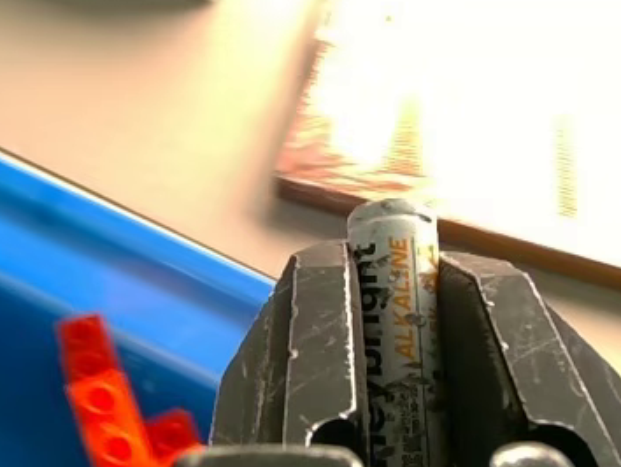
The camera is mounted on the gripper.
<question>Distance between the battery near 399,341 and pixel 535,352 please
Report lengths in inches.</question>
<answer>approximately 0.9 in</answer>
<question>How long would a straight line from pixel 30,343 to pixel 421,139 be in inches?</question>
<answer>approximately 7.3 in</answer>
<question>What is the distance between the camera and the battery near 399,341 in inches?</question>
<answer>approximately 3.4 in</answer>
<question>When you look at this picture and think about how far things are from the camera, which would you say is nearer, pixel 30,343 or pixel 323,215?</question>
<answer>pixel 30,343</answer>
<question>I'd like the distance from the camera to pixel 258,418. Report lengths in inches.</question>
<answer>approximately 2.4 in</answer>
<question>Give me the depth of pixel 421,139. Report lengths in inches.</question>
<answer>approximately 12.5 in</answer>
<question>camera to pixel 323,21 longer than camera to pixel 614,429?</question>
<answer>yes</answer>
